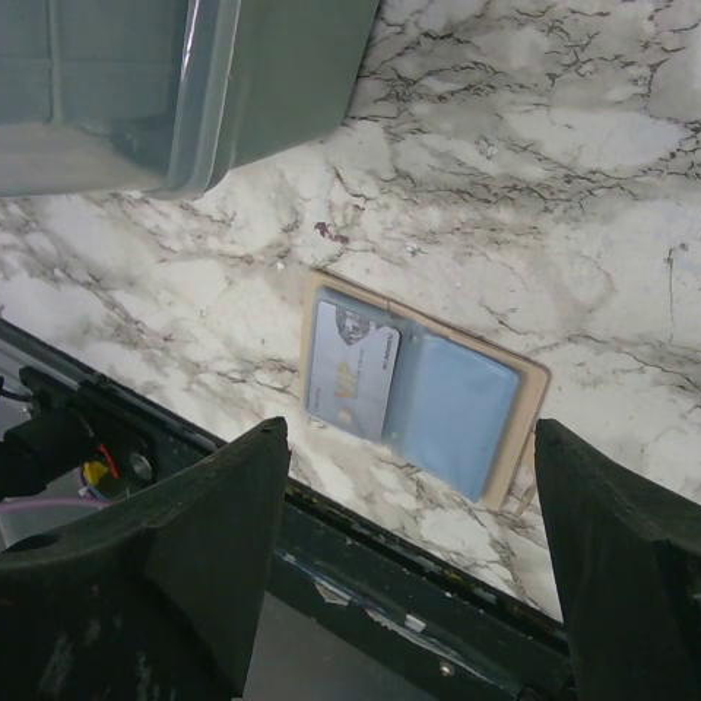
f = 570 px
### Sideways, where's the blue card at (459, 412) compared to the fingertips? I need it in cm.
2.2 cm to the right.

### Exercise: find the lateral displacement from the fingertips to the grey card at (349, 364). I need it in cm.
4.4 cm to the left.

### How far forward, along the gripper's axis, is the grey card at (349, 364) from the tips of the jaws? I need it in cm.
Approx. 14.1 cm.

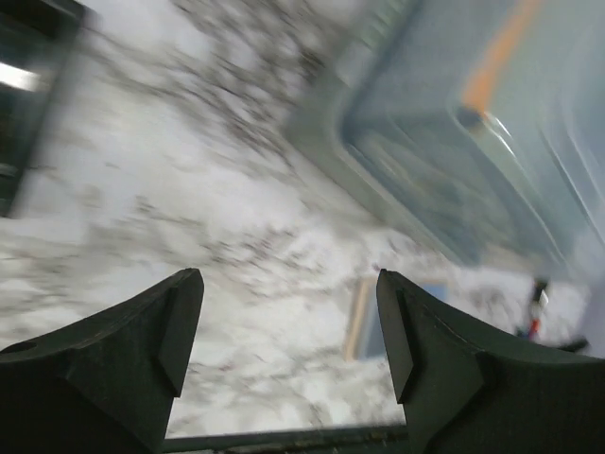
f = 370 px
### Sideways, where's the card holder at (27, 39) compared to the fingertips? I need it in cm.
14.4 cm to the left.

### How far forward, along the gripper's axis, is the card holder at (27, 39) from the tips of the jaws? I need it in cm.
Approx. 12.7 cm.

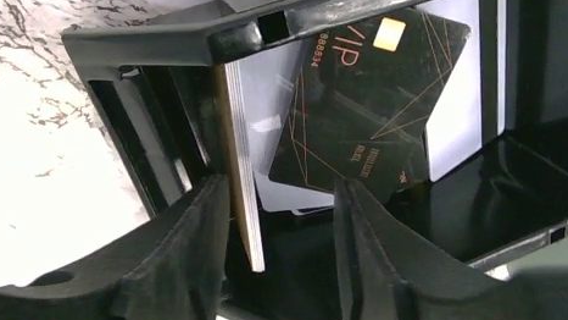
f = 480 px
### Sideways, where's the black card at (373, 104) compared to the fingertips? I need it in cm.
3.4 cm to the right.

### How far forward, along the gripper's axis, is the black card at (373, 104) from the tips of the jaws? I need it in cm.
Approx. 4.3 cm.

